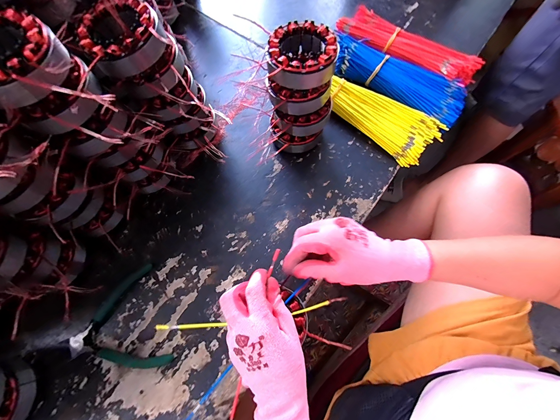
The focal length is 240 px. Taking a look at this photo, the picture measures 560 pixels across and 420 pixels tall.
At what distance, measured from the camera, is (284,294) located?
304 millimetres

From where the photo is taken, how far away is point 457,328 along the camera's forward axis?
0.383 m

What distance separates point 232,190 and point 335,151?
7.34 inches

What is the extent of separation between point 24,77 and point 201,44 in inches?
15.40

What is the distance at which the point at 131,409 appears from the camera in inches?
11.77

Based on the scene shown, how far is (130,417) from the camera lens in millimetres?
294

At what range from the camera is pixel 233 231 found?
0.377 m

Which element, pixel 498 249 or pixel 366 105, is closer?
pixel 498 249

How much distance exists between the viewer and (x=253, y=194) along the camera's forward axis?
15.66 inches

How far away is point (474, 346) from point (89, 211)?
1.867ft

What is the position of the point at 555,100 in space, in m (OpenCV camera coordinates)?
(0.698, -0.277, 0.620)

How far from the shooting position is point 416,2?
526 millimetres

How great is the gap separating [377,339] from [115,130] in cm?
51.8

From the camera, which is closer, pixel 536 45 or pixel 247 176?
pixel 247 176

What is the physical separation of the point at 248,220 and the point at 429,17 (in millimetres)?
567

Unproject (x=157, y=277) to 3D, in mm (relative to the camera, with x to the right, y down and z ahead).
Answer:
(-179, 98, 357)

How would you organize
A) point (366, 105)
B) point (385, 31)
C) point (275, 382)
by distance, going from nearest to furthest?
point (275, 382) < point (366, 105) < point (385, 31)

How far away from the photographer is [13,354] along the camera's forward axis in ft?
1.050

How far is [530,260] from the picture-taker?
10.15 inches

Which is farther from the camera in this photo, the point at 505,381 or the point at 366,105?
the point at 366,105

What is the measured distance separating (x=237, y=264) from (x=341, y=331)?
632 millimetres

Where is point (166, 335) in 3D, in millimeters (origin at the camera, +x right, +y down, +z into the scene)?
(-153, 169, 329)

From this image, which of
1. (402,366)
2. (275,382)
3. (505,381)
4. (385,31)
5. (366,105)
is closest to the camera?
(275,382)
